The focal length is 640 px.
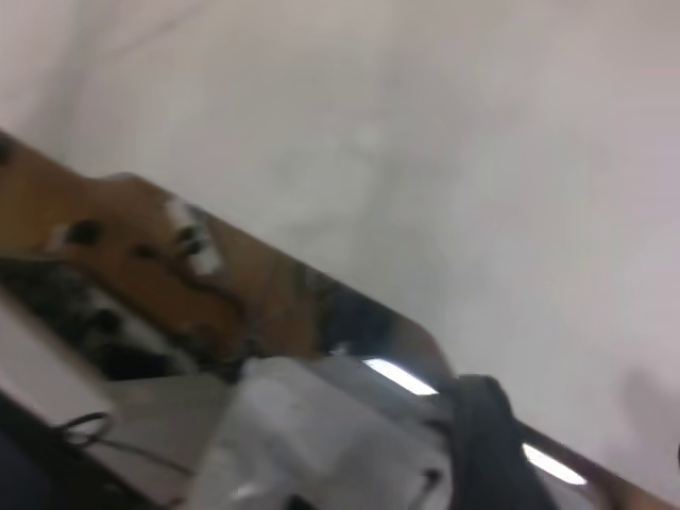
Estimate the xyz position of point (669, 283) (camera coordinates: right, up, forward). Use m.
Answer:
(0.200, -0.014, 0.389)

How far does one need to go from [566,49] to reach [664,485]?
27.9 centimetres

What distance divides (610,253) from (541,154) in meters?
0.079

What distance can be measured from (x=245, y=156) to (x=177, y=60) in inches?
5.10

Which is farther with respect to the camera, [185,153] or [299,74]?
[185,153]

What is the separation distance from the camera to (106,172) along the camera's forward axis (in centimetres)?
63.1

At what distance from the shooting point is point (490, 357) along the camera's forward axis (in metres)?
0.434

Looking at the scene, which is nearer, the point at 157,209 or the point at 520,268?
the point at 520,268

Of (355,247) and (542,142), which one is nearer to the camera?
(542,142)

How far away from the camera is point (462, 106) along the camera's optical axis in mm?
463

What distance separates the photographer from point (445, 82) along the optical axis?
472 millimetres

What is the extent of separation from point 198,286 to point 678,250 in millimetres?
364

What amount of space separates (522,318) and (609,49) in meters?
0.182

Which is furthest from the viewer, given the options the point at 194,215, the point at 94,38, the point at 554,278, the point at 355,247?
the point at 94,38

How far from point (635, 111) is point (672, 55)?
38 mm

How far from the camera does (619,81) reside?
0.414 metres

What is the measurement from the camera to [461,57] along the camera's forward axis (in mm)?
468

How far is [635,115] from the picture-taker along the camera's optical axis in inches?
16.04

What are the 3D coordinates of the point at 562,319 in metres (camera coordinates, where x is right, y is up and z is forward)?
(0.146, -0.038, 0.415)

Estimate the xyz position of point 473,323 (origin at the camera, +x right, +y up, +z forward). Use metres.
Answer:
(0.095, -0.043, 0.442)

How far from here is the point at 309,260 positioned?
512 millimetres

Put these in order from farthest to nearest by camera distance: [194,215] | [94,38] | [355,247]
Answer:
[94,38] → [194,215] → [355,247]

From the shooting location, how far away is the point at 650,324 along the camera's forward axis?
391mm
